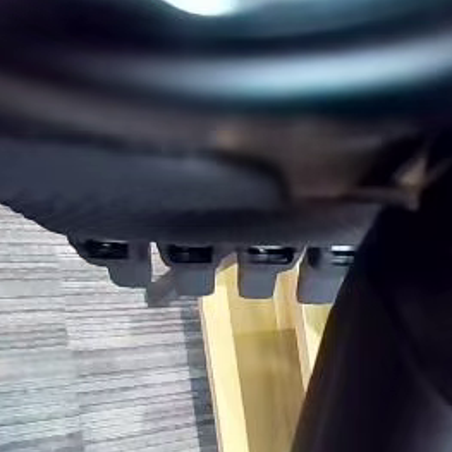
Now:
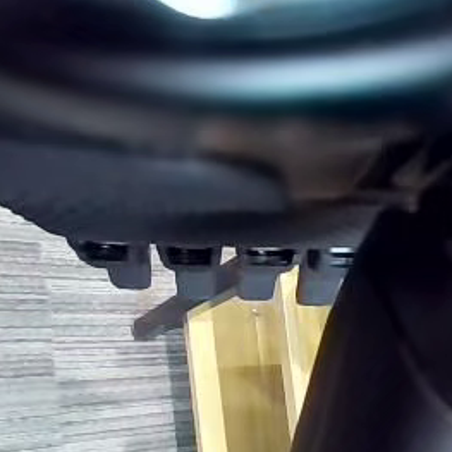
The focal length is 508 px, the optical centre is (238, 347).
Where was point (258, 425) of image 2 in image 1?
[276, 390]
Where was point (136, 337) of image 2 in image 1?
[149, 304]
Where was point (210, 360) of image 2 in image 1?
[225, 327]
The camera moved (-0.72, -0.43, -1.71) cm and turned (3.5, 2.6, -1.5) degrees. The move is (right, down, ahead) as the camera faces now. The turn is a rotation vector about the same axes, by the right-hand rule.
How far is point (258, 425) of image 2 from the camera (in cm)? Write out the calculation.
Match in image 1: (276, 390)
Lens distortion: small
With the camera's turn undone = (276, 390) rotated by (-3.5, -2.6, 1.5) degrees = (252, 422)
Disparity in x = 252 − 258 = -6 px, too small to triangulate
Depth ≈ 55.5 cm
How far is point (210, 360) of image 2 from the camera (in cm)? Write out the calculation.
Match in image 1: (225, 327)
Lens distortion: small
With the camera's turn undone = (225, 327) rotated by (-3.5, -2.6, 1.5) degrees = (202, 357)
Disparity in x = 202 − 210 = -8 px, too small to triangulate
Depth ≈ 54.3 cm
